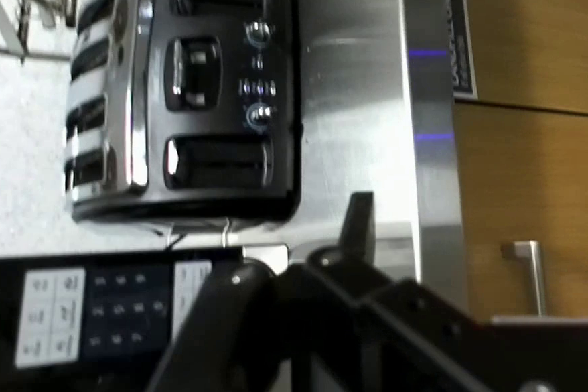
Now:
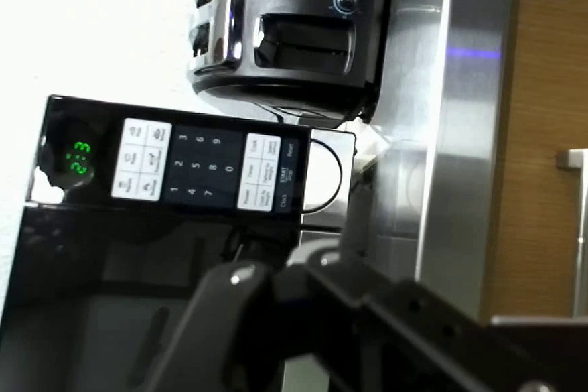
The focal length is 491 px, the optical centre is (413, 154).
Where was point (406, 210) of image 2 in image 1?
hidden
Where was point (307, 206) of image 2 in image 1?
hidden
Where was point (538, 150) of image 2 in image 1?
[484, 246]
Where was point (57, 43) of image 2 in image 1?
out of view
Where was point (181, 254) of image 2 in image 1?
out of view
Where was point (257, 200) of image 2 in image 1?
hidden
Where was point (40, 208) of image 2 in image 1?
out of view
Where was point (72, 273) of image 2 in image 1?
out of view
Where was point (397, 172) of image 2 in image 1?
hidden
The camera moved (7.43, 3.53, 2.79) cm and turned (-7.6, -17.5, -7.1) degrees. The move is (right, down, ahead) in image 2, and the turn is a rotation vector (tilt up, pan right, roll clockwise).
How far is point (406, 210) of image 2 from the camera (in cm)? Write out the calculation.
Same point in image 1: hidden, so can't triangulate
Depth ≈ 27.8 cm
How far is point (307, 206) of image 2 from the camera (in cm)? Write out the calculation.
Same point in image 1: hidden, so can't triangulate
Depth ≈ 43.6 cm
